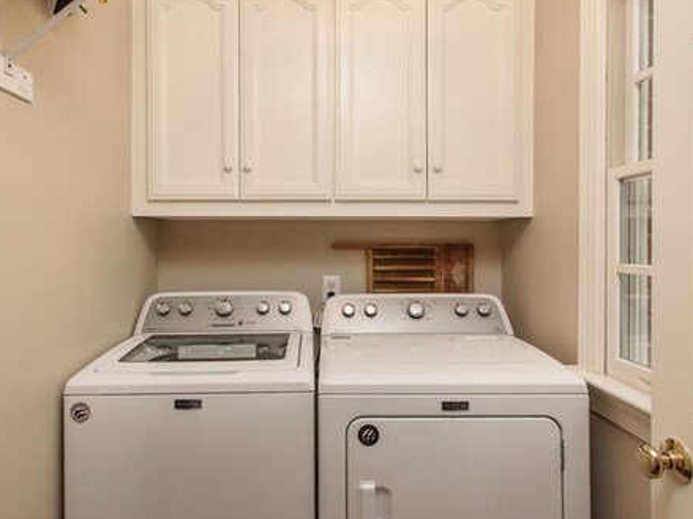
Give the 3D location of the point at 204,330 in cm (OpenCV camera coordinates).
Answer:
(-56, 29, 175)

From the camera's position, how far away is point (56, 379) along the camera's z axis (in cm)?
121

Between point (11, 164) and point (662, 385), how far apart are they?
1466 mm

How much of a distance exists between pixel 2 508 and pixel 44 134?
91 centimetres

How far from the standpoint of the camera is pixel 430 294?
1867 millimetres

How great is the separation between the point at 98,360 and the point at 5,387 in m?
0.33

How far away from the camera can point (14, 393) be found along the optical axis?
1053 mm

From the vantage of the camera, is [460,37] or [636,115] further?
[460,37]

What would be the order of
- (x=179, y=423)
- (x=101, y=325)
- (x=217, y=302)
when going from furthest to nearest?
(x=217, y=302), (x=101, y=325), (x=179, y=423)

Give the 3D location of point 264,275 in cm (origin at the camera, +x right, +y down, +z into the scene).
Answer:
(-38, 8, 206)

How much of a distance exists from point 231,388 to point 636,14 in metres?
1.58

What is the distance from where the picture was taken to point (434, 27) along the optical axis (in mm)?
1668

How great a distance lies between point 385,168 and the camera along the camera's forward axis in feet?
5.57

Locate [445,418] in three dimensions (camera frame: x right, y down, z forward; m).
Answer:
(0.27, 0.43, 1.17)

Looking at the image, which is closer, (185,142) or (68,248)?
(68,248)

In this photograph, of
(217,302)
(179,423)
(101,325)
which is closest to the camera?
(179,423)

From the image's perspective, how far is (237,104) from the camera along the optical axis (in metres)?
1.68

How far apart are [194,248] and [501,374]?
4.86 ft

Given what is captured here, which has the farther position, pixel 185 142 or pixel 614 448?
pixel 185 142

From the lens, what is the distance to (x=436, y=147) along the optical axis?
168 centimetres

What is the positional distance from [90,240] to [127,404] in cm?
54

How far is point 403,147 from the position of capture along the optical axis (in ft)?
5.55

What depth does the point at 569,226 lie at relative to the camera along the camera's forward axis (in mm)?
1444
